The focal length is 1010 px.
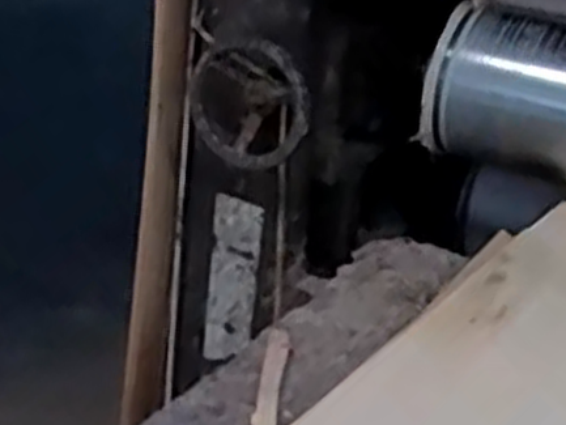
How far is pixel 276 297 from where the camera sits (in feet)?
4.309

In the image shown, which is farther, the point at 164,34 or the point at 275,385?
the point at 164,34

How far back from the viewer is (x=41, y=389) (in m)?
2.301

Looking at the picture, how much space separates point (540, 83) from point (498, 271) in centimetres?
25.9

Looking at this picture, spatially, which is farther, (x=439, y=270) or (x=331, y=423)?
(x=439, y=270)

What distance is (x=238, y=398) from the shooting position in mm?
1033

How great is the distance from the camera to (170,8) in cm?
123.3

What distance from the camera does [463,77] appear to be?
1.254 meters

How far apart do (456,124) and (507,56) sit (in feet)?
0.342

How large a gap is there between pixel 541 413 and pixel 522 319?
0.154 m

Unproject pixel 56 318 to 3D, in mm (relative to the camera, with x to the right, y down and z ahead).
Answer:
(-570, 267, 2544)

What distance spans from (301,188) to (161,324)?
0.309 meters

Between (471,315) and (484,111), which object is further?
(484,111)

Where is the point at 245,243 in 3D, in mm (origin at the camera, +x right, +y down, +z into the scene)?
(-50, 41, 1337)

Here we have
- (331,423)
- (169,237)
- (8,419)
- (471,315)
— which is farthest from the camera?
(8,419)

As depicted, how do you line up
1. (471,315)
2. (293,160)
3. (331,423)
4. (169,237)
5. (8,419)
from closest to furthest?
(331,423) → (471,315) → (293,160) → (169,237) → (8,419)

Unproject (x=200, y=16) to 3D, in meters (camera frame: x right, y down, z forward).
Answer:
(-0.102, -0.242, 1.246)

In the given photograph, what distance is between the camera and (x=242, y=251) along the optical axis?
1.339 m

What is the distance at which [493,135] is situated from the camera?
1276mm

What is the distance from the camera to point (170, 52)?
1263 mm

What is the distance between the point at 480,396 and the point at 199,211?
0.561 metres

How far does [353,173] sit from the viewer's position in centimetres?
140.6

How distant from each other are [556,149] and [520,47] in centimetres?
13.2
